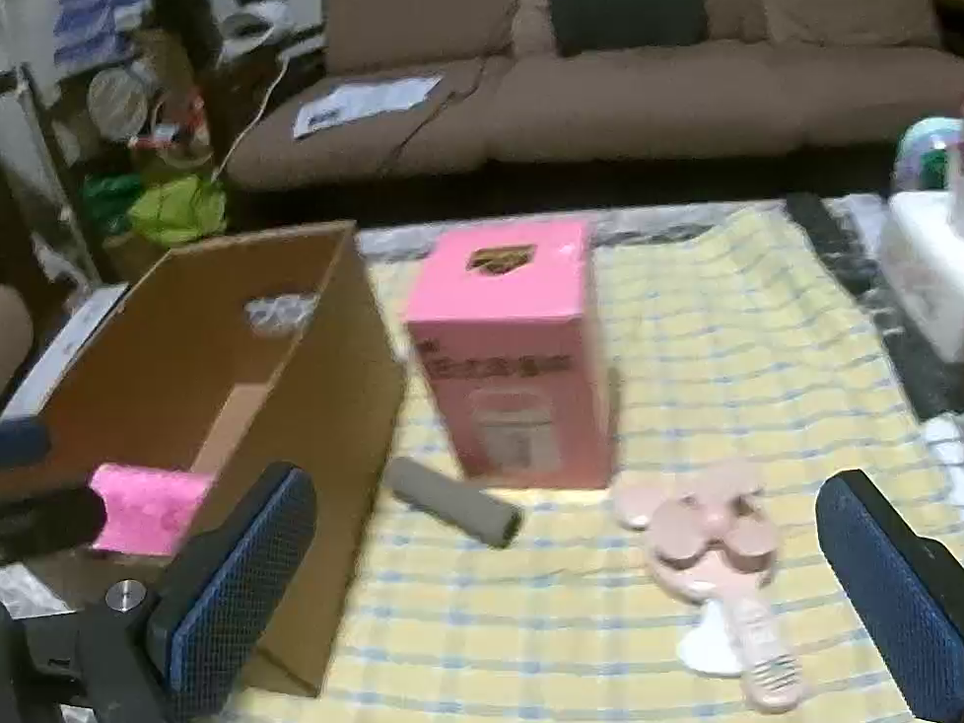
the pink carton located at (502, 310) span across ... 10.1 centimeters
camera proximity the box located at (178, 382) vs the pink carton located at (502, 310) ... the pink carton
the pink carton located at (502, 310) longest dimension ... 17.0 centimeters
